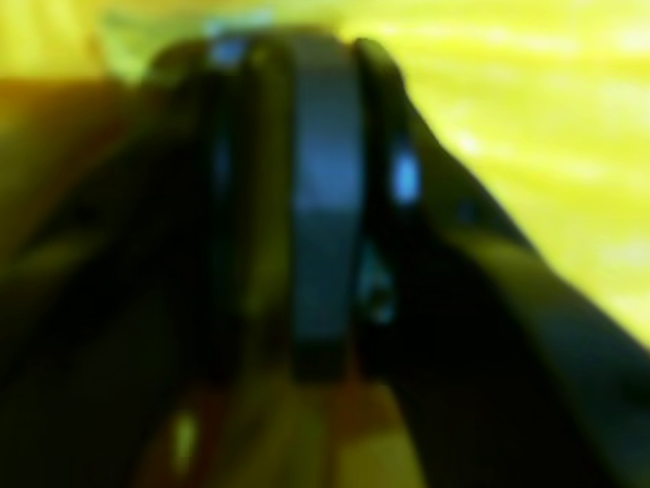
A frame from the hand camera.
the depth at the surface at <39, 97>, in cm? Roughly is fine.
11 cm
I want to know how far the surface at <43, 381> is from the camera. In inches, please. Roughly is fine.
3 in
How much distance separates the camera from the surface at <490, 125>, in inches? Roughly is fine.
5 in
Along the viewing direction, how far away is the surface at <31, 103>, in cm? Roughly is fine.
11 cm
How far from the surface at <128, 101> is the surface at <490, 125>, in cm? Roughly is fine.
6 cm
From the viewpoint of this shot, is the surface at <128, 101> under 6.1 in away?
Yes
